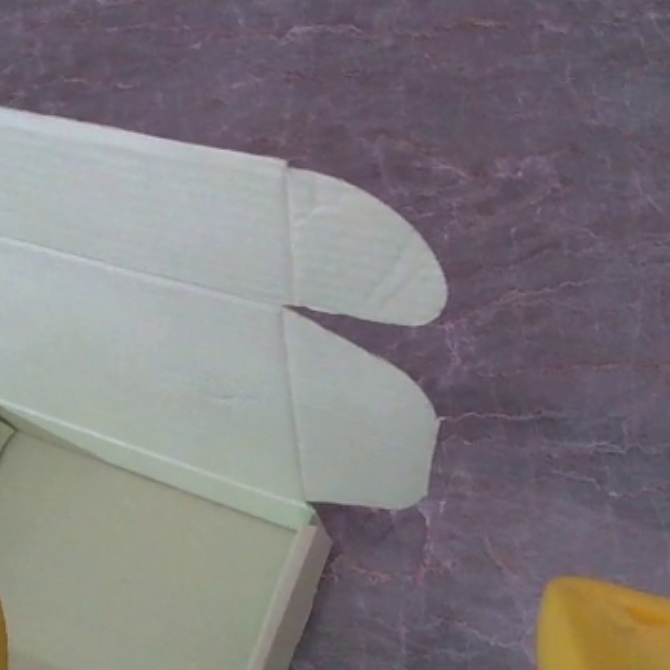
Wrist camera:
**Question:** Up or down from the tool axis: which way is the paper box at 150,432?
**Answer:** Down.

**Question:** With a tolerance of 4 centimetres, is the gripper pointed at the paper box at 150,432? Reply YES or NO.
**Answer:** NO.

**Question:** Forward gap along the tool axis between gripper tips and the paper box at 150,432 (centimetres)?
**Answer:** 14.3 centimetres.

